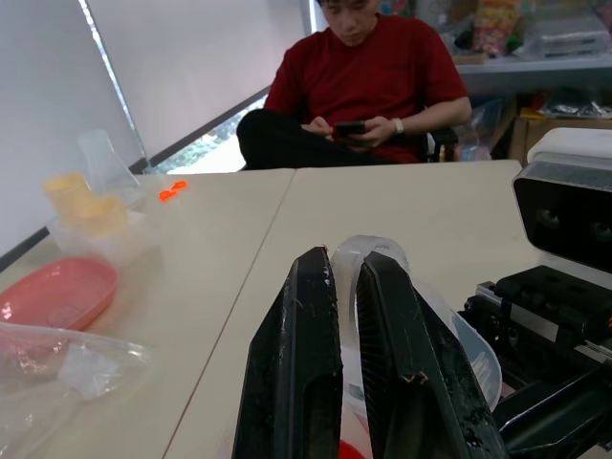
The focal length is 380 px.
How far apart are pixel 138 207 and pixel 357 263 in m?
0.623

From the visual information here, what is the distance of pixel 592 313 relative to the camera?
0.418 feet

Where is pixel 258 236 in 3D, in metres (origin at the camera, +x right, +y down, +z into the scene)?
(-0.066, 0.009, 0.537)

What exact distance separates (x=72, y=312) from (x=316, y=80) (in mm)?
924

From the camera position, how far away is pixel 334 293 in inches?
2.99

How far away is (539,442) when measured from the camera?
10.5cm

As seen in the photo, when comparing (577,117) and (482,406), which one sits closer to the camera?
(482,406)

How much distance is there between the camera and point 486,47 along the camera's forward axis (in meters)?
1.353

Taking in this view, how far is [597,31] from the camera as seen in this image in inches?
47.76

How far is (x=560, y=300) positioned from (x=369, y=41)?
1062 mm

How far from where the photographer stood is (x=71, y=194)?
0.501 metres

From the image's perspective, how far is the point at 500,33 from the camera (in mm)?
1329

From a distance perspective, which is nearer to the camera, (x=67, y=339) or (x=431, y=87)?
(x=67, y=339)

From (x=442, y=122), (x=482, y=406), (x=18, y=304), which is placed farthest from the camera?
(x=442, y=122)

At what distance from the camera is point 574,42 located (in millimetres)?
1230

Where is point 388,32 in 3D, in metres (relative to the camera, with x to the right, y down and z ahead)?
(0.230, -0.548, 1.030)

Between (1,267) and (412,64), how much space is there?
1.062 metres

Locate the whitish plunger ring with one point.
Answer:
(368, 251)
